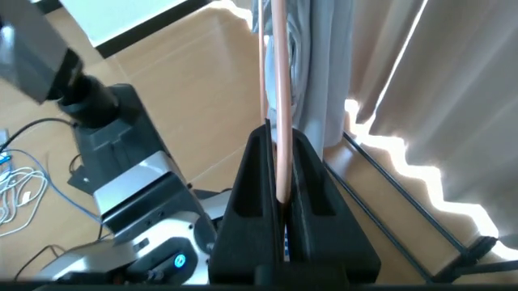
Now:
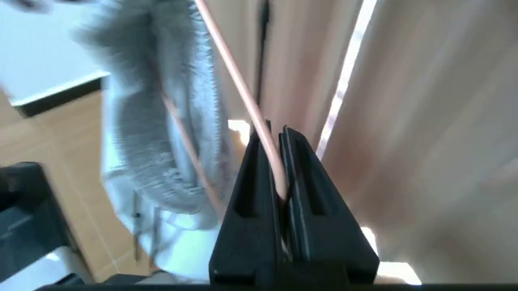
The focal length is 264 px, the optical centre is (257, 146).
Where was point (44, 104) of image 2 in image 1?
[118, 44]
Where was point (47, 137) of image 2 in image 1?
[123, 74]
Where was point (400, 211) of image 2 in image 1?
[480, 148]
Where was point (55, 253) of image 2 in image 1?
[154, 156]
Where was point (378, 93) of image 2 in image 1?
[478, 3]
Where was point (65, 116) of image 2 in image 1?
[136, 55]
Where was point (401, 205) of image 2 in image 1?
[482, 141]
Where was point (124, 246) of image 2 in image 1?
[195, 171]
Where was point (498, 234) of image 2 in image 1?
out of view
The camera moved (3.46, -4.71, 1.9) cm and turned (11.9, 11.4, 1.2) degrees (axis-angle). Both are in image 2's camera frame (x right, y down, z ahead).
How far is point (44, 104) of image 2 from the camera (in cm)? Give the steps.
In image 1: (118, 44)
Lens distortion: small
With the camera's turn undone = (118, 44) rotated by (-11.9, -11.4, -1.2) degrees = (52, 98)
Parallax in x = 52 - 44 = 8 px, too small to triangulate
Estimated depth ~ 150.9 cm
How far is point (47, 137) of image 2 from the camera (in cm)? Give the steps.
In image 1: (123, 74)
Lens distortion: small
With the camera's turn undone = (123, 74) rotated by (-11.9, -11.4, -1.2) degrees = (54, 129)
Parallax in y = 129 - 137 = -8 px, too small to triangulate
Estimated depth ~ 139.5 cm
